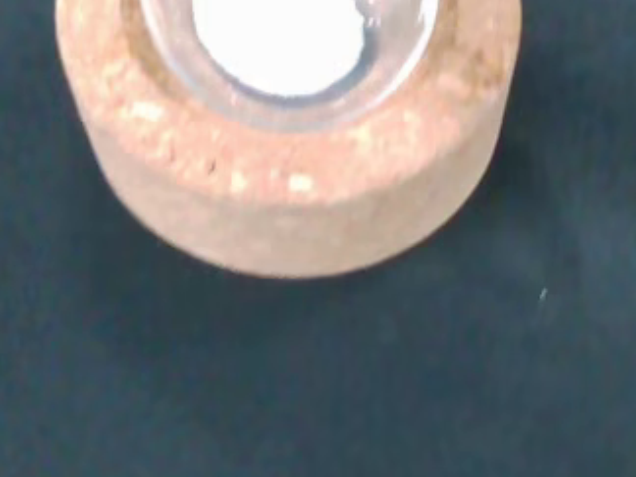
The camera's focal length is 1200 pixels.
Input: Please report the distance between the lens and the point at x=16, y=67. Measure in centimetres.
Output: 23.3
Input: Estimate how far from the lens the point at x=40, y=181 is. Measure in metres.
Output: 0.222
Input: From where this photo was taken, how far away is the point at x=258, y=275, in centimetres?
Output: 21.4
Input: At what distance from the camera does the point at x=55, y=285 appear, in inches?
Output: 8.4
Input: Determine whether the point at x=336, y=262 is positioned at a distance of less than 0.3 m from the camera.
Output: yes
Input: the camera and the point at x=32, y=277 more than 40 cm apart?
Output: no
